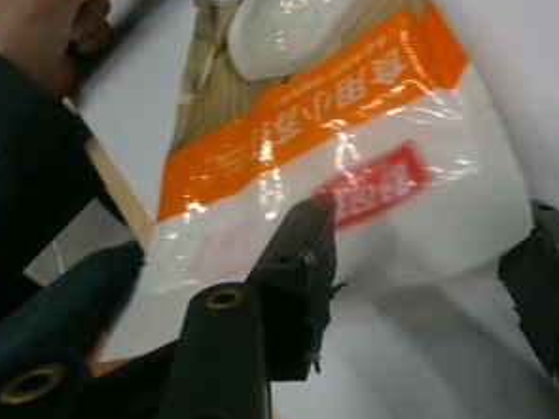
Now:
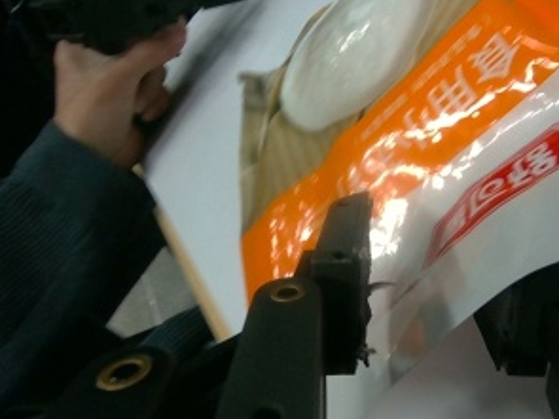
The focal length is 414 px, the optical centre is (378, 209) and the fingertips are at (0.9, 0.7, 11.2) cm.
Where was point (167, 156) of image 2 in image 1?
[103, 89]
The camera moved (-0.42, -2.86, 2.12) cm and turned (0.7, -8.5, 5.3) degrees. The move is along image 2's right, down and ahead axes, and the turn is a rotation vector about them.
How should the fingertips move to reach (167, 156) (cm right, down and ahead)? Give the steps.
Match in image 1: (103, 89)
Lens distortion: small
Corrected for the turn = (103, 89) rotated by (-0.7, 8.5, -5.3) degrees = (176, 125)
Shift in y = 125 - 156 = -31 px
Pixels from centre = 125 - 209 = -84 px
Depth = (focal length * move down - pixels from centre * move ahead) / shift = (414 * (-2.86) - (-84) * 2.12) / (-31) = (-1184.04 - (-178.08)) / (-31) = -1005.96 / (-31) = 32.5 cm
Right of the camera ~ -16.7 cm
Down from the camera ~ -4.2 cm
Offset = (right, down, depth) - fingertips = (-16.7, -4.2, 32.5) - (0.9, 0.7, 11.2) = (-17.6, -4.9, 21.3) cm
Would closing now pinch that exact spot? no
